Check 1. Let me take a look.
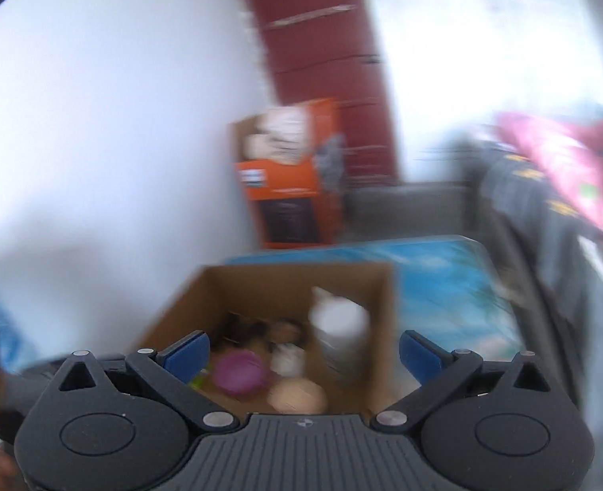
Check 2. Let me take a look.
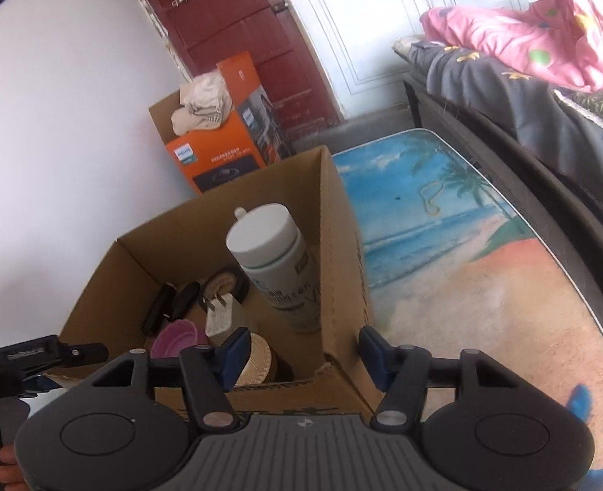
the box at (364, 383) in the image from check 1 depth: 35.4 cm
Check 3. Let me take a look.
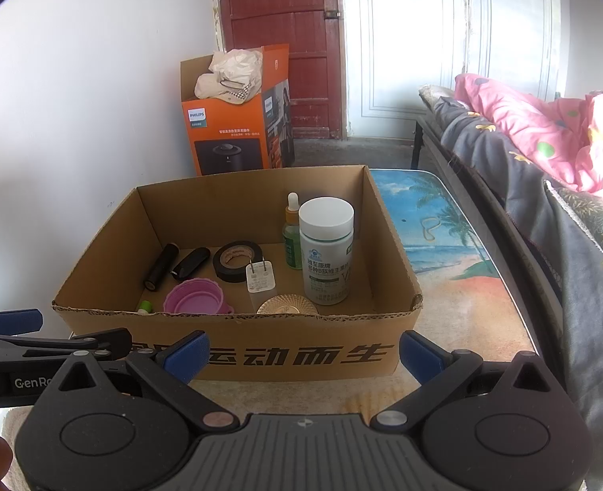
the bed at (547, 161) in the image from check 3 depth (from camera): 48.8 cm
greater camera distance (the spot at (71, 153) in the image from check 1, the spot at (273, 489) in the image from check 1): the spot at (71, 153) in the image from check 1
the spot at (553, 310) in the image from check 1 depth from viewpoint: 31.4 cm
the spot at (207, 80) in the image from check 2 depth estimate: 121.7 cm
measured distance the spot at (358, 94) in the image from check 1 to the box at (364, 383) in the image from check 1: 183.0 cm
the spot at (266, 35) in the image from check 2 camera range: 148.9 cm
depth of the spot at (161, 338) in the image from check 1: 37.8 cm
